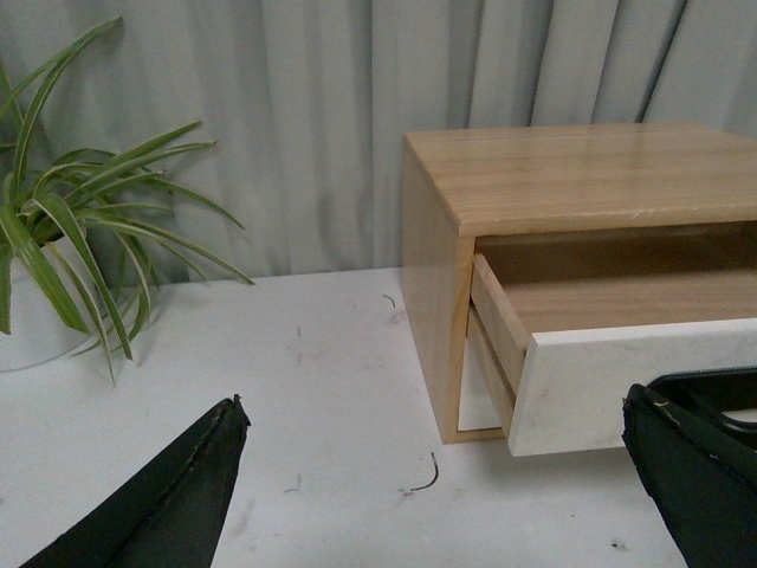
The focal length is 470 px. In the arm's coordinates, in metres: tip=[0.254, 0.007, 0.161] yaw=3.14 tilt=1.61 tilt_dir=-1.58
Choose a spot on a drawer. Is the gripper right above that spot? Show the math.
Drawer: pixel (582, 316)
Going straight down, the gripper lands: below the picture
Gap right in the picture ≈ 0.158 m
Gap up in the picture ≈ 0.236 m
Picture right, in the arm's axes = (cos(yaw), sin(yaw)) = (cos(3.14), sin(3.14)) = (-1.000, 0.002)
Picture up, in the arm's axes = (-sin(yaw), cos(yaw)) = (-0.002, -1.000)
Move = gap right × picture right + gap up × picture up = 0.158 × (-1.000, 0.002) + 0.236 × (-0.002, -1.000) = (-0.158, -0.236) m
New position = tip + move = (0.254, 0.007) + (-0.158, -0.236) = (0.096, -0.229) m
Distance to move = √((-0.158)² + (-0.236)²) = 0.284 m
Lined up (within 0.02 m)? 0.284 ≥ 0.02, so no
